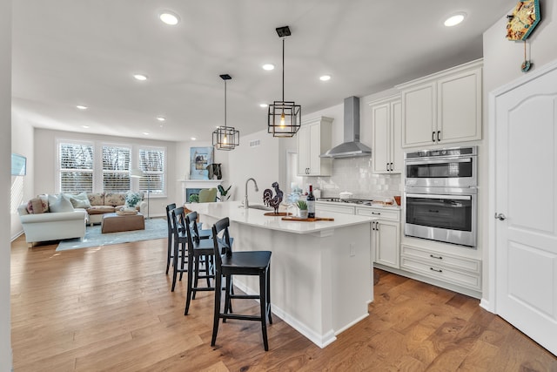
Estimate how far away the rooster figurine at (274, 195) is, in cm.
267.2
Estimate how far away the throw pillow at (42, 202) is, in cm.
512.3
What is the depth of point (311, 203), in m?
2.338
